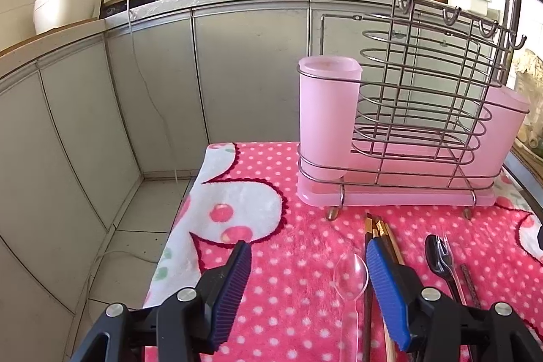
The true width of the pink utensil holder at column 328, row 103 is 54 millimetres.
